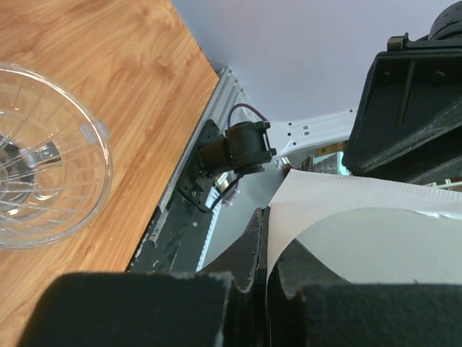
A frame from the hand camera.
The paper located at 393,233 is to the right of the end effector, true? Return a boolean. true
